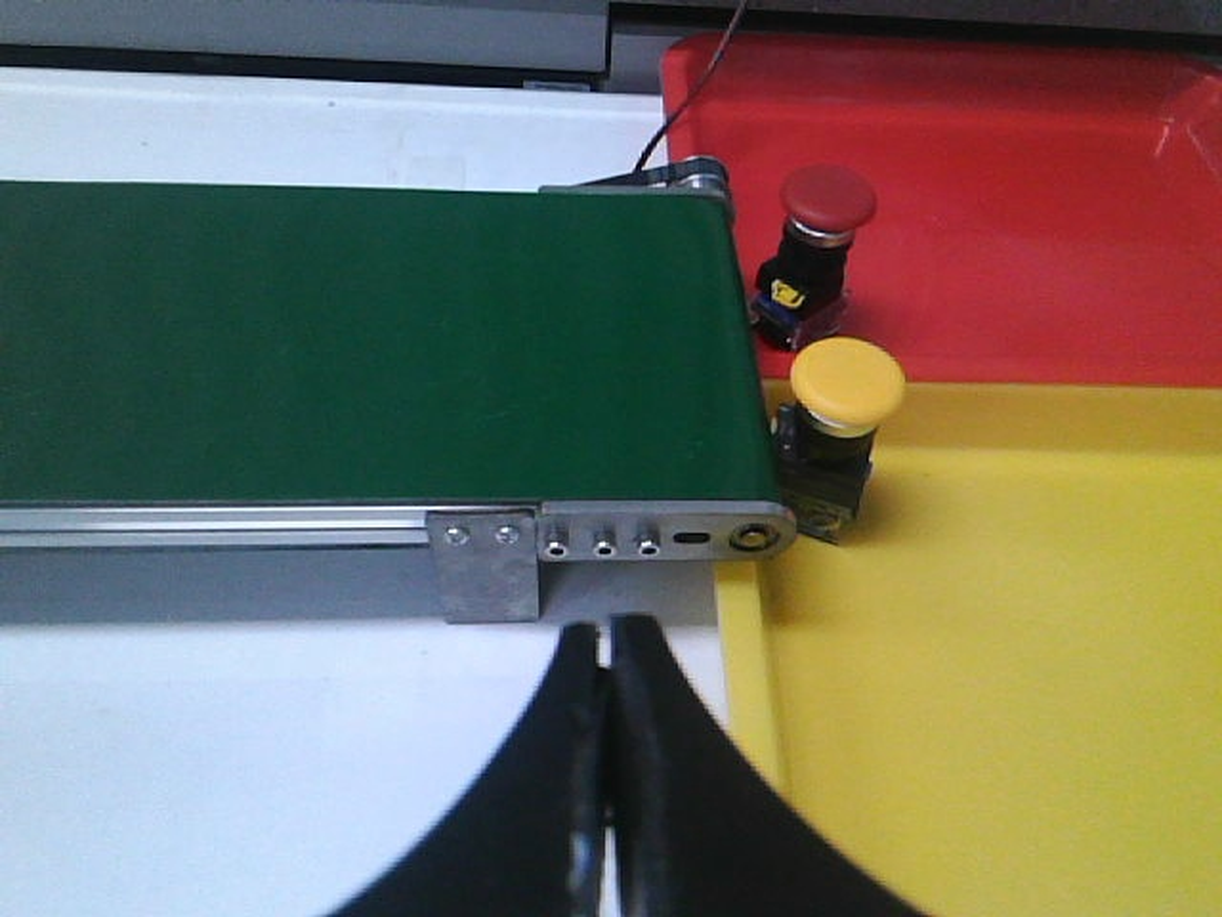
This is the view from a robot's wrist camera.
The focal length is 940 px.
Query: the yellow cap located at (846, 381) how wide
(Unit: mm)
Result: Best guess: 36 mm.
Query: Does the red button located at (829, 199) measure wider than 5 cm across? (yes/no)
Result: No
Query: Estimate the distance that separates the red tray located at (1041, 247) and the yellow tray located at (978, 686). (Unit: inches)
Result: Around 10.1 in.
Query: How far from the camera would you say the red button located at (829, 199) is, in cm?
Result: Maybe 37.0 cm.
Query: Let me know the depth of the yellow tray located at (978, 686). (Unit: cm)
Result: About 32.8 cm from the camera.
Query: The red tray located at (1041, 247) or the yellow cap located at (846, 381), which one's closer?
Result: It looks like the yellow cap is nearer.
